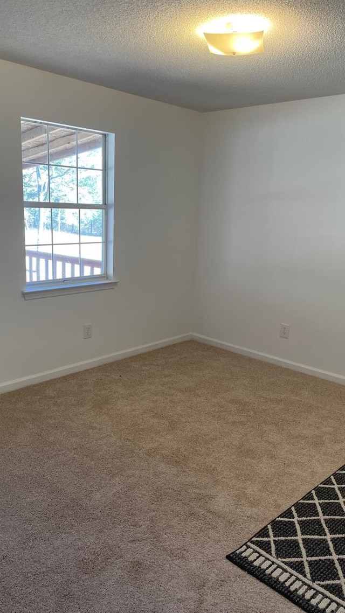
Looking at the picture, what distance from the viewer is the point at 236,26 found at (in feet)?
7.13

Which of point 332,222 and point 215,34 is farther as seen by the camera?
point 332,222

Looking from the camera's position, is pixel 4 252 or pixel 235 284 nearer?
pixel 4 252

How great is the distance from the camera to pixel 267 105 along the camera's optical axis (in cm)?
390

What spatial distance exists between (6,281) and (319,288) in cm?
245

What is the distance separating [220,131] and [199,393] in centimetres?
243

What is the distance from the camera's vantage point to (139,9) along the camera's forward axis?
200 centimetres

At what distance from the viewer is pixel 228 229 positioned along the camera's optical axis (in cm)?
438

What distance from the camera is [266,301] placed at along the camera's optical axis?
419 centimetres

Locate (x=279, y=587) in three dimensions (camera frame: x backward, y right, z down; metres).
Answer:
(-1.77, 0.41, 1.08)

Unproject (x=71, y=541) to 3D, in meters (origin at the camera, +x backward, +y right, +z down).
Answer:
(-1.96, -0.43, 1.00)

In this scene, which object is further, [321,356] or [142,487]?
[321,356]

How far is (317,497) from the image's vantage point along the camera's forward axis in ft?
7.60

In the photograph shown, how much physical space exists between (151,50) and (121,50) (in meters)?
0.17

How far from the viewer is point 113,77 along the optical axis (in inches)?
125

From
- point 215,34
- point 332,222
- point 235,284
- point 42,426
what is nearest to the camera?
point 215,34

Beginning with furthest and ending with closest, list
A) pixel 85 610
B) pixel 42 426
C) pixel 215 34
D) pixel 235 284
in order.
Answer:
pixel 235 284, pixel 42 426, pixel 215 34, pixel 85 610

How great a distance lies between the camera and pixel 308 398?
3.48m

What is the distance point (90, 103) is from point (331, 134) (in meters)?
1.85

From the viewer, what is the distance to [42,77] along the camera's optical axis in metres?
3.14

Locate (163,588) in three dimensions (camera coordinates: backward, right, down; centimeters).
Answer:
(-175, -4, 107)

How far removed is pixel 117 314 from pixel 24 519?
2.18m

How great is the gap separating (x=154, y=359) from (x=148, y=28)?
2.68 m
